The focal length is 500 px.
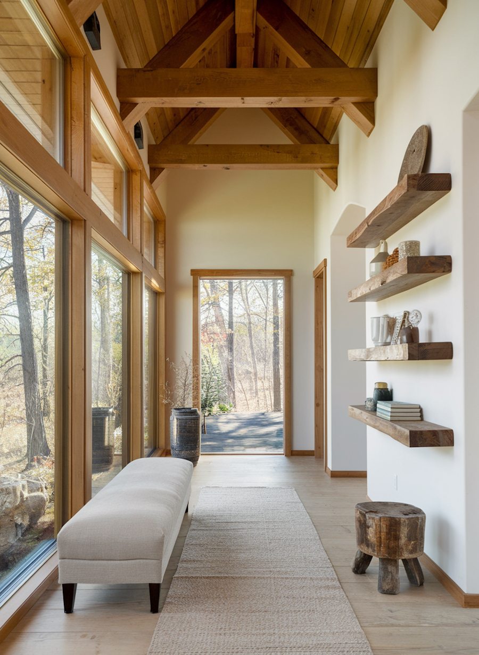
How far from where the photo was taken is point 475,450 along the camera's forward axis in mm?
2426

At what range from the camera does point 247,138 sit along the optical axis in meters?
6.61

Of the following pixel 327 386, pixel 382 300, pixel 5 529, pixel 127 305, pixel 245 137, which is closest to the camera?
pixel 5 529

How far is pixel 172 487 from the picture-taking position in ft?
9.77

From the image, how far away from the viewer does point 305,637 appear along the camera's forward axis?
2.16 m

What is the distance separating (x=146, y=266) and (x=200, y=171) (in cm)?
210

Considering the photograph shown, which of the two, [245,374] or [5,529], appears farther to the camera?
[245,374]

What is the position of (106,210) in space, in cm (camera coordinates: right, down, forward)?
(-99, -87, 374)

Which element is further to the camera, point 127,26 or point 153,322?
point 153,322

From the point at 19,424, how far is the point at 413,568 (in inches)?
83.2

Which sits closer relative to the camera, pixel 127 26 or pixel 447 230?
pixel 447 230

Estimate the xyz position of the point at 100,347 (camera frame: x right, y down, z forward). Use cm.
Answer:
(-101, 14, 368)

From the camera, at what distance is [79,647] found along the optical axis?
2.10 meters

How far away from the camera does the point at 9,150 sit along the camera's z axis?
2.01 m

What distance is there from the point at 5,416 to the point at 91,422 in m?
1.01

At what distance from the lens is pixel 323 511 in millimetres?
3984

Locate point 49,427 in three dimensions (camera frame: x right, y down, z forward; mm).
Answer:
(-1022, 539, 2713)

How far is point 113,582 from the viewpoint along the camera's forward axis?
231 cm

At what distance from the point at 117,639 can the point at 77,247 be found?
6.65ft

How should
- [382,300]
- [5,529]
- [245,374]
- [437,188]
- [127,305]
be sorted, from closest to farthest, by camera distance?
[5,529] → [437,188] → [382,300] → [127,305] → [245,374]

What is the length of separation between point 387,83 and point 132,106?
6.27 feet

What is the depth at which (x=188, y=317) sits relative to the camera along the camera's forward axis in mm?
6566

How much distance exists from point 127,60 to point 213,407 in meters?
5.70
